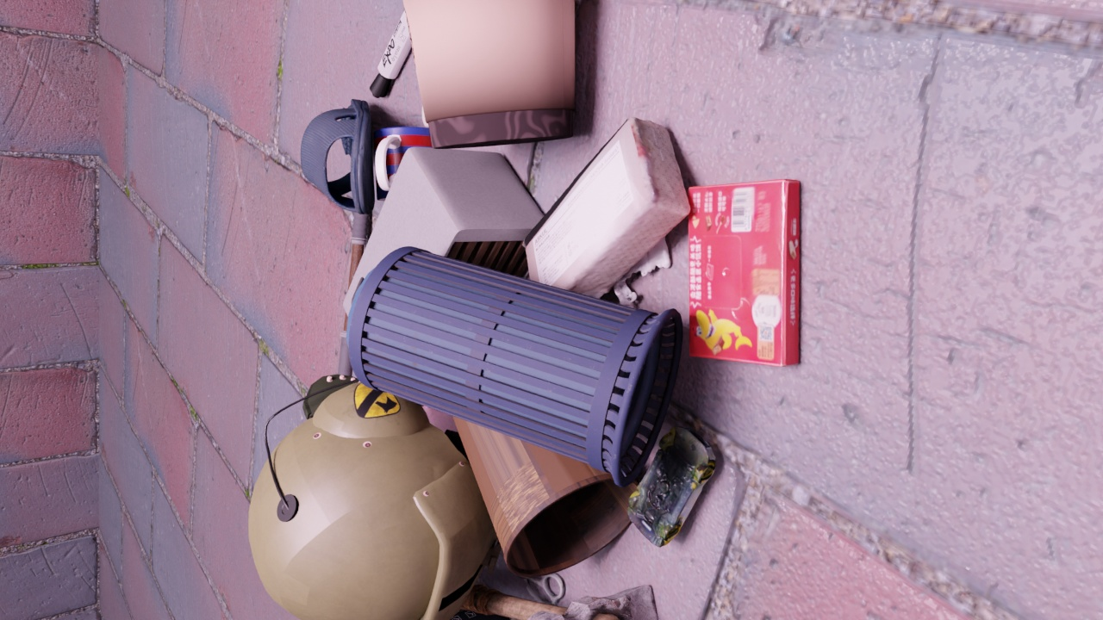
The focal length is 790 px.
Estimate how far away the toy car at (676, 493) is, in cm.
65.0
